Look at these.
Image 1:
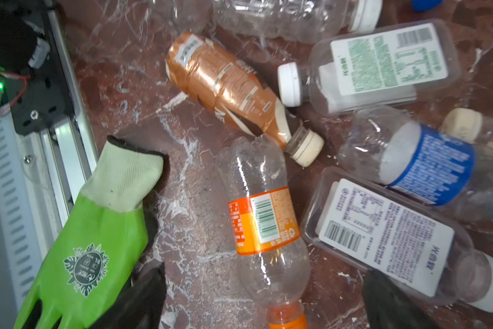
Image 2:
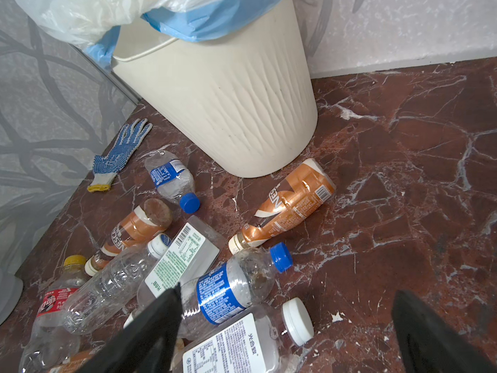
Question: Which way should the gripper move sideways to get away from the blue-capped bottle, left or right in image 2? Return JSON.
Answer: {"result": "right"}

